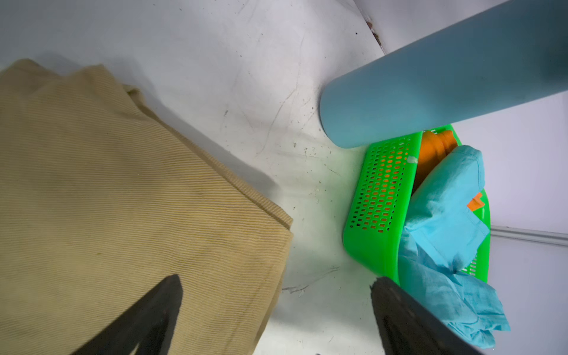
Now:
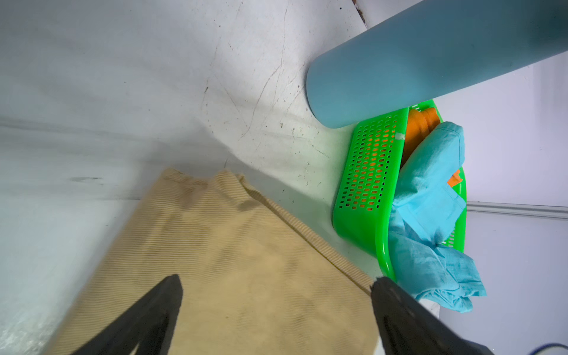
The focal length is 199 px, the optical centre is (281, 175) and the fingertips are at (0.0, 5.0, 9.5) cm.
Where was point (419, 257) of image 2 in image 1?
[432, 286]
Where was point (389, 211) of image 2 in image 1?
[400, 235]
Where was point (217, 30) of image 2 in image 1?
[238, 59]
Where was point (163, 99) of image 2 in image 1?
[188, 122]
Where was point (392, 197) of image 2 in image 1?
[403, 221]
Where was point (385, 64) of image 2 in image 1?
[396, 92]
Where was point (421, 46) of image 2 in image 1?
[430, 76]
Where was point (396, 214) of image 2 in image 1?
[409, 239]
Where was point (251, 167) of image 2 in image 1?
[264, 184]
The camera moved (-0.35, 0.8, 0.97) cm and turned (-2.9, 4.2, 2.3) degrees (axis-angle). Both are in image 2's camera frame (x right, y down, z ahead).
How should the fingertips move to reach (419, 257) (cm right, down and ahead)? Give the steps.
Match in image 1: (432, 286)
Lens distortion: small
Corrected for the turn = (432, 286) rotated by (2.9, -4.2, -2.3) degrees = (411, 263)
Shift in x = 411 - 419 = -8 px, too small to triangulate
Estimated depth ≈ 23.0 cm
Right of the camera ≈ 16.1 cm
Down from the camera ≈ 9.0 cm
Offset = (right, down, depth) - fingertips = (16.1, 9.0, 23.0) - (0.0, 5.0, 9.5) = (16.1, 4.0, 13.5) cm
Between the fingers? no
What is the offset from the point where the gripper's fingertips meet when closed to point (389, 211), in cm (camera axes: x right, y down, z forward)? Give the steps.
Match in image 1: (400, 235)
Lens distortion: small
Corrected for the turn = (400, 235) rotated by (2.9, -4.2, -2.3) degrees = (382, 218)
Shift in x = 382 - 389 = -7 px, too small to triangulate
Estimated depth ≈ 22.5 cm
Right of the camera ≈ 12.3 cm
Down from the camera ≈ 3.9 cm
Offset = (right, down, depth) - fingertips = (12.3, 3.9, 22.5) - (0.0, 5.0, 9.5) = (12.3, -1.1, 13.0) cm
Between the fingers? no
